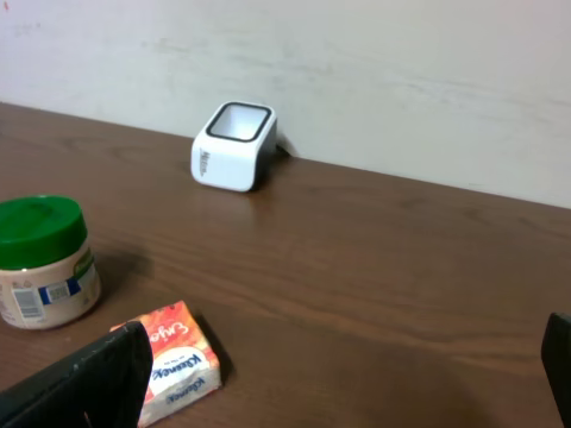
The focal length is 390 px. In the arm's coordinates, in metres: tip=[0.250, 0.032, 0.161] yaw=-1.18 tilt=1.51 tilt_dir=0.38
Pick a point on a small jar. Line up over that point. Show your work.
Small jar: pixel (29, 233)
Going straight down, the gripper lands: below the image
Gap right in the image: about -0.202 m
Gap up in the image: about 0.150 m
Image right, in the arm's axes = (cos(yaw), sin(yaw)) = (cos(-1.18), sin(-1.18)) = (0.381, -0.925)
Image up, in the arm's axes = (-sin(yaw), cos(yaw)) = (0.925, 0.381)
Move = gap right * image right + gap up * image up = -0.202 * (0.381, -0.925) + 0.150 * (0.925, 0.381) = (0.062, 0.244) m
Target = tip + move = (0.250, 0.032) + (0.062, 0.244) = (0.312, 0.276) m
Distance to move = sqrt(0.062^2 + 0.244^2) = 0.252 m
Lined up before the move (within 0.02 m)? 0.252 >= 0.02, so no
